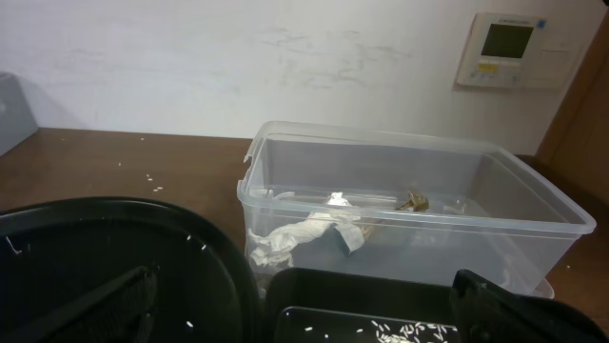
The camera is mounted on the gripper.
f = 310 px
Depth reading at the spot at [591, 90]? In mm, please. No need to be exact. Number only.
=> 570
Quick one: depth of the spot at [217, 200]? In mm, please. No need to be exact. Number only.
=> 433
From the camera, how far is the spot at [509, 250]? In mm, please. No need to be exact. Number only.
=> 284
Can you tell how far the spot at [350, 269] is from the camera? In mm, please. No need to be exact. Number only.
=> 299
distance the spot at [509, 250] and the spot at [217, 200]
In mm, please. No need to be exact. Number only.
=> 347
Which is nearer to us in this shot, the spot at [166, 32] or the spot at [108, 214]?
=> spot at [108, 214]
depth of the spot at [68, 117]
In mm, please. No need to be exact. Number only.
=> 591
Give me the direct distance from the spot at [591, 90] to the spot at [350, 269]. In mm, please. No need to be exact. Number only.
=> 613
